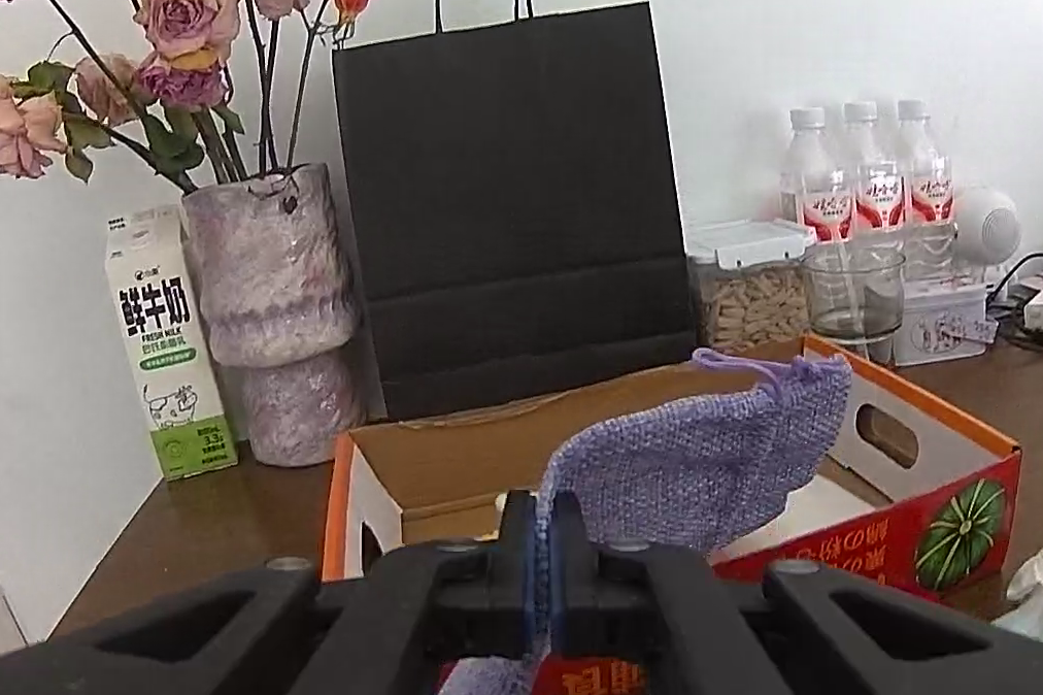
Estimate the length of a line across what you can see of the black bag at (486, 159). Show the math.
Physical span ≈ 24.6 cm
Edge pixels: (347, 179), (665, 134)
Apparent span = sqrt((665 - 347)^2 + (179 - 134)^2) = 321 px
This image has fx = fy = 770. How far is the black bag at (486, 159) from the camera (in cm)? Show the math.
Depth = focal length * physical span / apparent span = 770 * 24.6 / 321 = 59.0 cm
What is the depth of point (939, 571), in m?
0.318
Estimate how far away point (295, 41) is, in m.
0.630
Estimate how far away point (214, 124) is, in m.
0.527
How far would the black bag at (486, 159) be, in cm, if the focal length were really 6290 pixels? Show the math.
Depth = focal length * physical span / apparent span = 6290 * 24.6 / 321 = 482.0 cm
